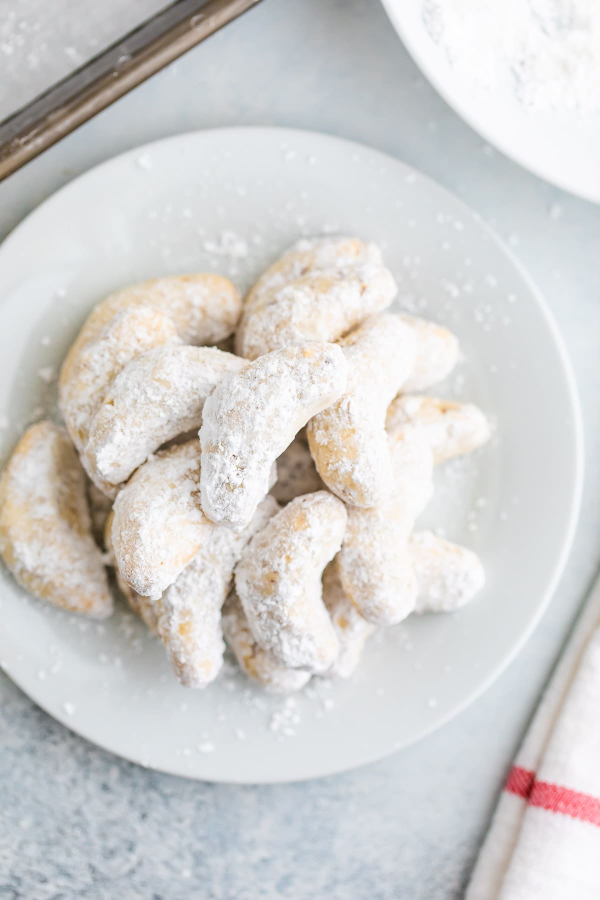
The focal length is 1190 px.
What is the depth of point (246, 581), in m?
0.392
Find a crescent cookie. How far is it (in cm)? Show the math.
Pixel: (389, 536)
Edge pixels: (367, 619), (416, 428)
Size in pixels = √((416 - 367)² + (619 - 428)²) = 197 px
True size ≈ 6.6 cm
Depth = focal length × true size / size in pixels = 1190 × 6.6 / 197 = 39.9 cm
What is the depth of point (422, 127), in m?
0.467
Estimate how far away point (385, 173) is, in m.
0.443
